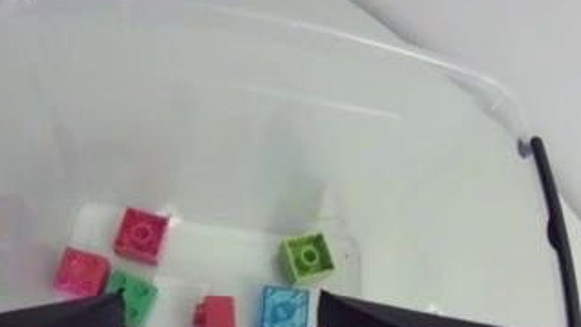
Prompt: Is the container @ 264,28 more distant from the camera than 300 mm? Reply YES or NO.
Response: NO

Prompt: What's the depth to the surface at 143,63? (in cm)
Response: 20 cm

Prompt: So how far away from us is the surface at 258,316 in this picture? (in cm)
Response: 27 cm

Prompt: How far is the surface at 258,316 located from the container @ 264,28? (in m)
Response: 0.19 m

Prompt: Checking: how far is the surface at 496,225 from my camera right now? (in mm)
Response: 197 mm

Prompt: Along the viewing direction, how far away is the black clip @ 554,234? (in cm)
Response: 16 cm

